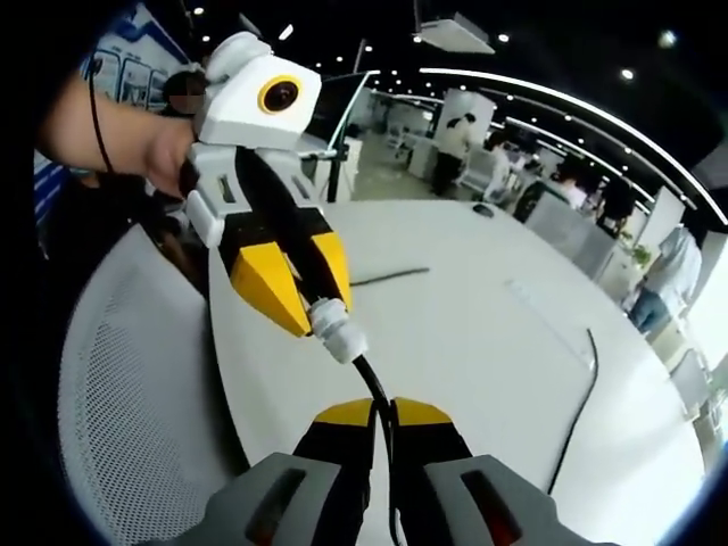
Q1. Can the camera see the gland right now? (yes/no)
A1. Yes

